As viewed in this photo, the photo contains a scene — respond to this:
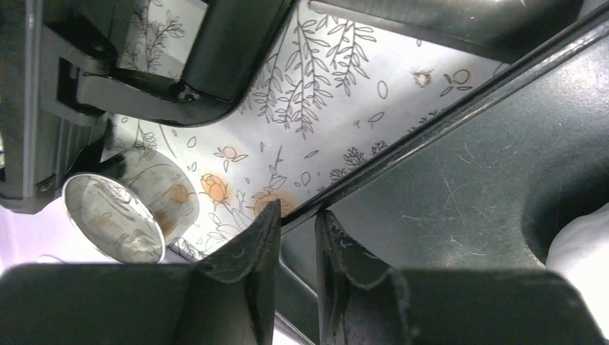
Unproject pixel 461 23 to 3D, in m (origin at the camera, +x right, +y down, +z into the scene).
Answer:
(0.054, -0.053, 0.106)

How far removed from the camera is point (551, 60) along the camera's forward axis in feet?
0.33

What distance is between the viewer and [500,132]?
0.392ft

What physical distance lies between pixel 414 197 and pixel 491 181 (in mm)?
33

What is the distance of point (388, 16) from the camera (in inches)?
4.42

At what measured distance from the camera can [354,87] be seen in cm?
13.0

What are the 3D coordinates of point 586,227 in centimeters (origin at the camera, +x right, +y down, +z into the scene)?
(10.6, 1.9, 11.5)

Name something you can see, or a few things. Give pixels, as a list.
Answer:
- steel ring cutter (128, 212)

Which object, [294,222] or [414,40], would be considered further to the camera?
[294,222]

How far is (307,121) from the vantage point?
145 mm

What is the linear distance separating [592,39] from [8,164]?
0.24 meters

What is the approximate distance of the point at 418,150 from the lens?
0.13 meters

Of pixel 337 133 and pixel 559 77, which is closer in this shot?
pixel 559 77

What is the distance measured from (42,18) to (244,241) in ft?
0.31

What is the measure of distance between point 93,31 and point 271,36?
0.07 metres

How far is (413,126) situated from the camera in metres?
0.13

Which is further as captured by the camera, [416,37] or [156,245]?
[156,245]

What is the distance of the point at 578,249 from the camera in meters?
0.11
